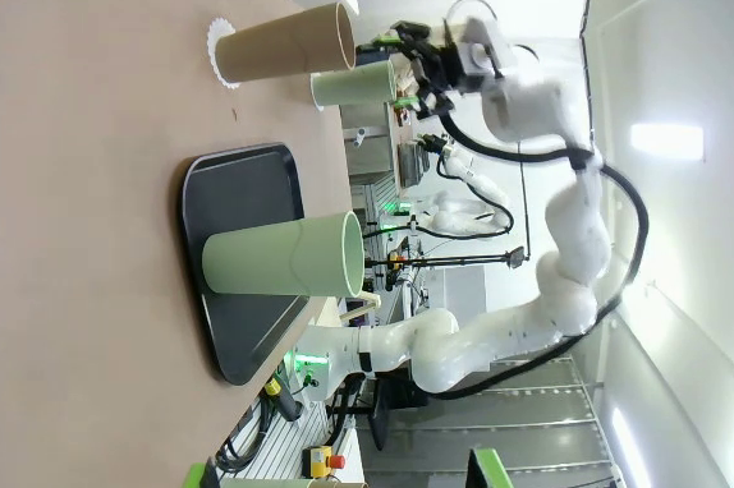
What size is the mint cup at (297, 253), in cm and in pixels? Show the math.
Real size ≈ 16.9 cm
Edges: (202, 253), (363, 253)
Size in the image = 363 - 202 = 161 px
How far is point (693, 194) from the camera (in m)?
2.040
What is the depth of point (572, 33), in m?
2.398
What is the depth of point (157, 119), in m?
0.403
